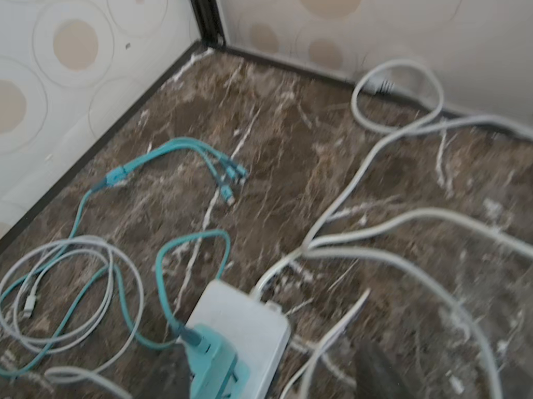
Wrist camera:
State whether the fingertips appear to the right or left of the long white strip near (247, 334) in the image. Right
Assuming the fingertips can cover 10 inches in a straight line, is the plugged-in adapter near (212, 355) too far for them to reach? No
